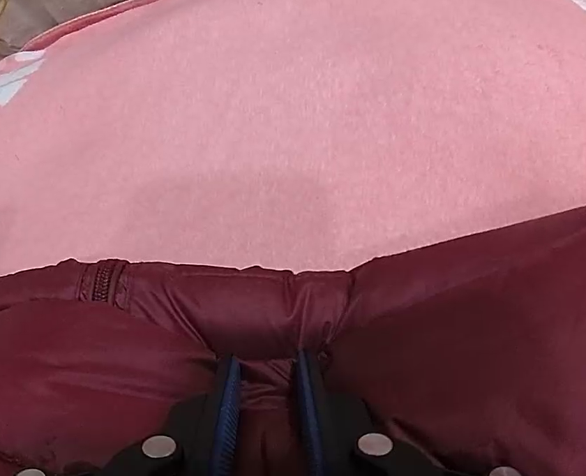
Between the surface at (369, 414) and the pink blanket at pixel (270, 136), the one lying at greater depth is the pink blanket at pixel (270, 136).
Looking through the camera, the surface at (440, 347) is about 0.106 metres away.
The camera is separated from the surface at (437, 422) by 0.089 metres.
